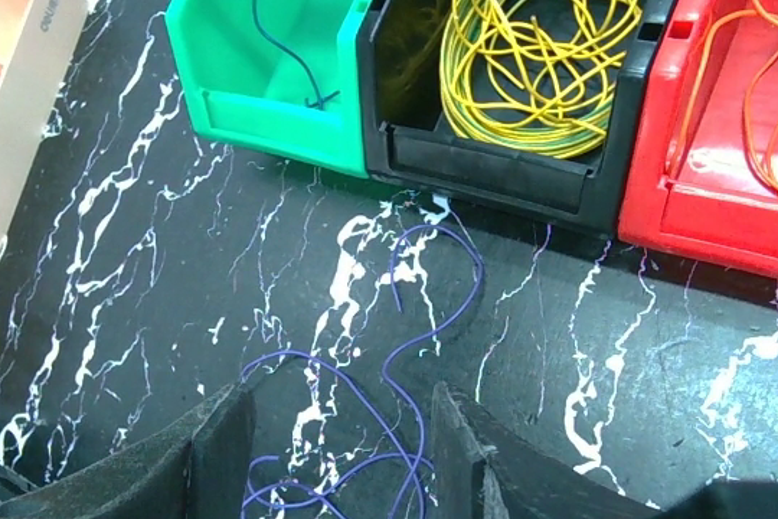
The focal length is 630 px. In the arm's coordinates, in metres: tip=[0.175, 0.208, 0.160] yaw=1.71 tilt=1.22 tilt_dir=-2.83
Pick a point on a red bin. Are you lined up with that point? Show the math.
Red bin: at (767, 245)
Spot straight below the gripper: (498, 452)
Error right in the picture ≈ 0.111 m
Error up in the picture ≈ 0.061 m
Picture right, in the arm's axes = (cos(yaw), sin(yaw)) = (cos(1.71), sin(1.71)) = (-0.139, 0.990)
Picture up, in the arm's axes = (-sin(yaw), cos(yaw)) = (-0.990, -0.139)
Move = error right × picture right + error up × picture up = 0.111 × (-0.139, 0.990) + 0.061 × (-0.990, -0.139) = (-0.076, 0.101) m
New position = tip + move = (0.175, 0.208) + (-0.076, 0.101) = (0.099, 0.309) m
Length of the move = √((-0.076)² + 0.101²) = 0.126 m
Lined up (within 0.02 m)? 0.126 ≥ 0.02, so no
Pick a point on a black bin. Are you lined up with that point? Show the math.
Black bin: at (494, 167)
Spot straight below the gripper: (498, 452)
Error right in the picture ≈ 0.019 m
Error up in the picture ≈ 0.113 m
Picture right, in the arm's axes = (cos(yaw), sin(yaw)) = (cos(1.71), sin(1.71)) = (-0.139, 0.990)
Picture up, in the arm's axes = (-sin(yaw), cos(yaw)) = (-0.990, -0.139)
Move = error right × picture right + error up × picture up = 0.019 × (-0.139, 0.990) + 0.113 × (-0.990, -0.139) = (-0.115, 0.003) m
New position = tip + move = (0.175, 0.208) + (-0.115, 0.003) = (0.060, 0.211) m
Length of the move = √((-0.115)² + 0.003²) = 0.115 m
Lined up (within 0.02 m)? 0.115 ≥ 0.02, so no
